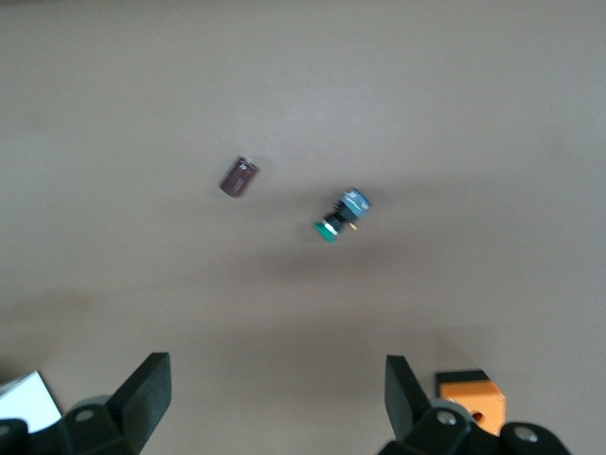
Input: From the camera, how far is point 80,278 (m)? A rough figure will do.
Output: 0.56
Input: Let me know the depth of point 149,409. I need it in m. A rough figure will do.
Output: 0.13
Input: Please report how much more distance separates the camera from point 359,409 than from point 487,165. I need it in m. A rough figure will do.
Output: 0.08
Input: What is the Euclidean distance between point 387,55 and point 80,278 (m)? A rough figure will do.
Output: 0.55
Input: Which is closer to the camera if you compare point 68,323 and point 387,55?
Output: point 387,55
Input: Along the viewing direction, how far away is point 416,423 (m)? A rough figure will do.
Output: 0.11
